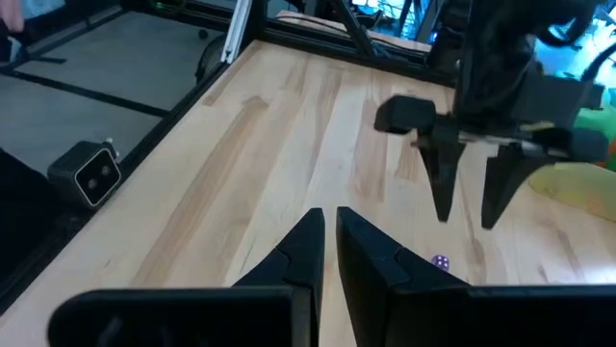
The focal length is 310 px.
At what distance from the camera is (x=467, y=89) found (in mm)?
267

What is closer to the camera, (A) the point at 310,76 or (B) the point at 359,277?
(B) the point at 359,277

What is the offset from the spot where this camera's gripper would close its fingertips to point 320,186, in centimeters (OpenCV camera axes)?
(0.6, -0.2, 25.5)

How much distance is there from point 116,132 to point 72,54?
917 mm

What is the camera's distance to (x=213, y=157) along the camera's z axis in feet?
1.216

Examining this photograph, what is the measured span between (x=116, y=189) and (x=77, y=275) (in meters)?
0.092

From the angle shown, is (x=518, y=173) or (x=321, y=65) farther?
(x=321, y=65)

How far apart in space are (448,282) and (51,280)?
30.6 centimetres

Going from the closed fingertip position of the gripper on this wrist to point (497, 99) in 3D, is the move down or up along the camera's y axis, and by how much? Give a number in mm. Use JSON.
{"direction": "up", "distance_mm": 75}

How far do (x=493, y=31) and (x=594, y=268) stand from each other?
286 millimetres

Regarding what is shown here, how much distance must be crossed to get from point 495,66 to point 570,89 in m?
0.059

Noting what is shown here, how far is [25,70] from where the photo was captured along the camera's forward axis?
1.830 m

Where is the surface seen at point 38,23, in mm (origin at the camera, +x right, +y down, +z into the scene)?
(-1680, -934, 1962)

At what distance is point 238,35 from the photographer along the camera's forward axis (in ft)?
1.755

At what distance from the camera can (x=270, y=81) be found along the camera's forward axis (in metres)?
0.508

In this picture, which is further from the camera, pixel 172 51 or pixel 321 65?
pixel 172 51

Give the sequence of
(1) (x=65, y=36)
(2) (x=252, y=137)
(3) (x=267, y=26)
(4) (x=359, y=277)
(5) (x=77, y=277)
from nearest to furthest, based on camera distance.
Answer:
(4) (x=359, y=277)
(5) (x=77, y=277)
(2) (x=252, y=137)
(3) (x=267, y=26)
(1) (x=65, y=36)

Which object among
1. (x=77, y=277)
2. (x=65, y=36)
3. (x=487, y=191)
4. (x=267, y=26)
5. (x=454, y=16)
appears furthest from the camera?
(x=65, y=36)

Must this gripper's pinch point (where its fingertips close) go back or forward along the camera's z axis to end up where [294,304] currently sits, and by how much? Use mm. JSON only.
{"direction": "back", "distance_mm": 74}

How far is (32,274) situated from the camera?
0.250 meters

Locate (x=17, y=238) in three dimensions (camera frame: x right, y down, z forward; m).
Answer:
(-0.253, 0.058, 0.274)

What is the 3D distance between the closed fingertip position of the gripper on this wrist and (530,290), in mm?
73

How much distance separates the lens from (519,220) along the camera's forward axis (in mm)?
372

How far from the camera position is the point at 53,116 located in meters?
1.594

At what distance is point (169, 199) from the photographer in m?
0.321

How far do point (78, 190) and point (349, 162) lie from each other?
0.937 feet

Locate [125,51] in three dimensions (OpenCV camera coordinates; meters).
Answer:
(-1.234, -0.825, 2.136)
